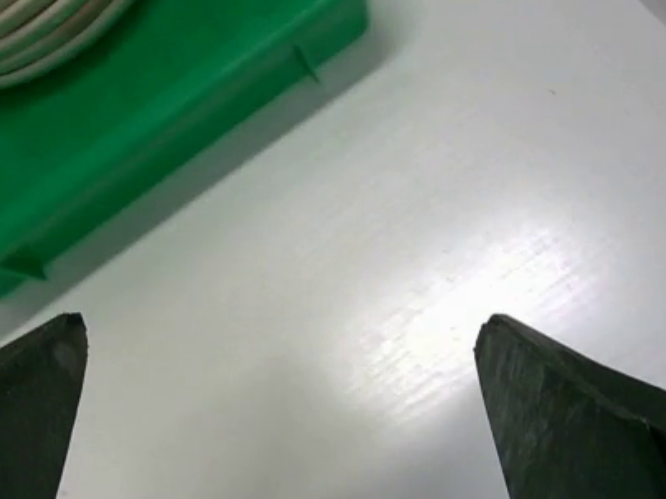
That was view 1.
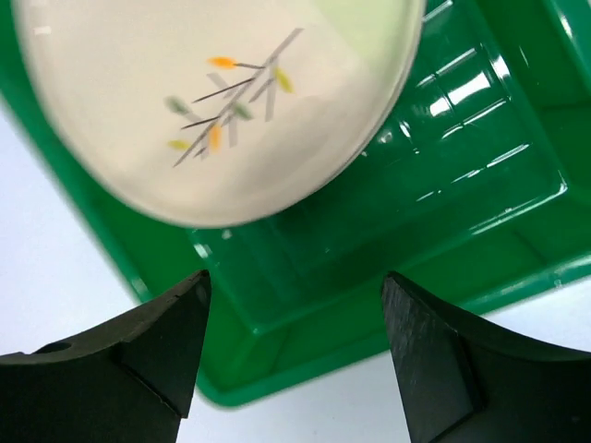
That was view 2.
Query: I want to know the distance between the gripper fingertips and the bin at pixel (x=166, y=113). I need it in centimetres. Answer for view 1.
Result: 11.4
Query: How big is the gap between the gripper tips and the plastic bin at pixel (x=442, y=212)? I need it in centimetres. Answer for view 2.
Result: 10.6
